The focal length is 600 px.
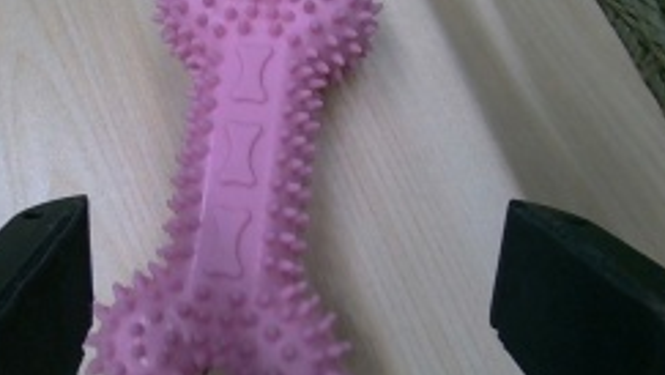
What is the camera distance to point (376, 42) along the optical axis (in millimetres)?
176

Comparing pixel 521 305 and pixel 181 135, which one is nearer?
pixel 521 305

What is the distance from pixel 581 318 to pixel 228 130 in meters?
0.083

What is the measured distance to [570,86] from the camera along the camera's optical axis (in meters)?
0.174

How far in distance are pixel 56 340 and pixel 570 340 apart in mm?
69

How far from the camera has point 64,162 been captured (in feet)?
0.531

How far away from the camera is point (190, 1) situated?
5.77 inches

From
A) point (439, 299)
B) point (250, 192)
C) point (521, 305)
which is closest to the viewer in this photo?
point (521, 305)

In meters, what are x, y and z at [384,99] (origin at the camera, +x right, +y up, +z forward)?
(0.014, 0.025, 0.171)

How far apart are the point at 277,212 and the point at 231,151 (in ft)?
0.058

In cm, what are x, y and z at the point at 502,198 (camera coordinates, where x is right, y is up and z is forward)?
(4.3, -0.3, 16.4)

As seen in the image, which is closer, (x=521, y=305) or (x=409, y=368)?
(x=521, y=305)

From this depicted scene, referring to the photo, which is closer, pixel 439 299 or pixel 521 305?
pixel 521 305

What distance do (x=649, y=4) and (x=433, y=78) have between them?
0.177 feet

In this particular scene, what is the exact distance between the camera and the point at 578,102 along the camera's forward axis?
0.172 metres

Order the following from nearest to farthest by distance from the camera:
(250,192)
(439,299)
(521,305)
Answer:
(521,305) → (250,192) → (439,299)

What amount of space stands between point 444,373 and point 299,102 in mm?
75

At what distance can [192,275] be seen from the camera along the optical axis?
4.96 inches

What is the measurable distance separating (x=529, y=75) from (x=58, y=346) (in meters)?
0.143

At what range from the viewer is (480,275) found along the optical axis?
0.158 metres

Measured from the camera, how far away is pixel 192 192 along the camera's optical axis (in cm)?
13.2

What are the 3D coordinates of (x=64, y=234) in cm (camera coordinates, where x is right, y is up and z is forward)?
(-3.8, -0.7, 8.0)

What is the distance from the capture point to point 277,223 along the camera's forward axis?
0.438 feet
